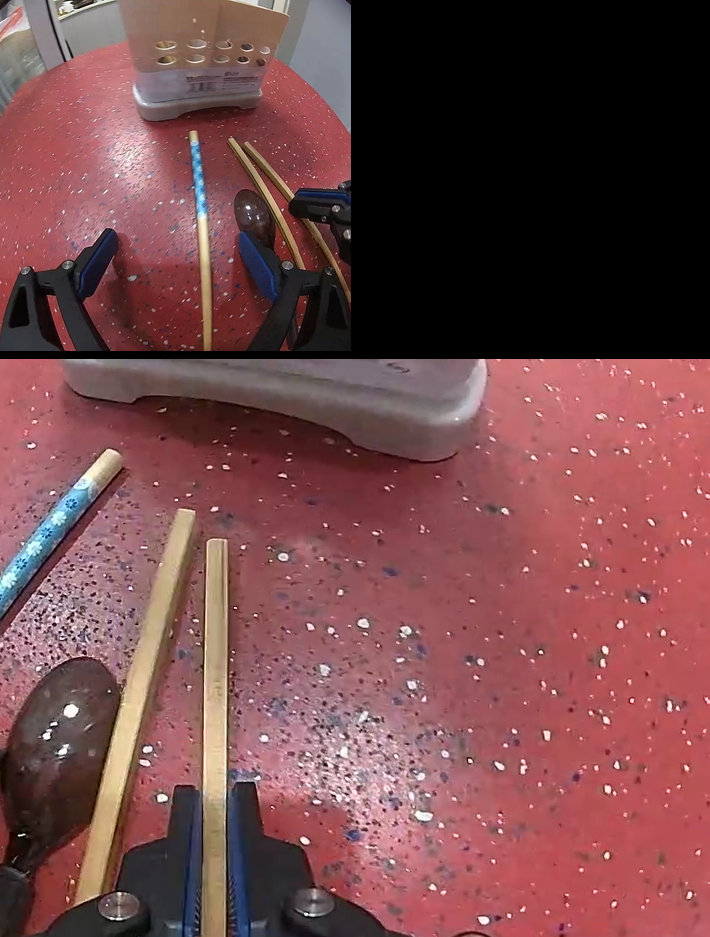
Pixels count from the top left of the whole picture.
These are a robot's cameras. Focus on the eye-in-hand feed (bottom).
Report the depth value at the red tabletop seen at [525, 642].
A: 75 mm
B: 157 mm
B: 157 mm
I want to know how far the surface at [23, 805] is from the camera.
A: 112 mm
B: 53 mm
A: 112 mm
What is the depth value of the surface at [550, 731]?
A: 63 mm
B: 226 mm
C: 97 mm
D: 148 mm
D: 148 mm
does the plain chopstick seen at [215, 642] sit further than 200 mm away from the lens
A: No
B: Yes
A: No
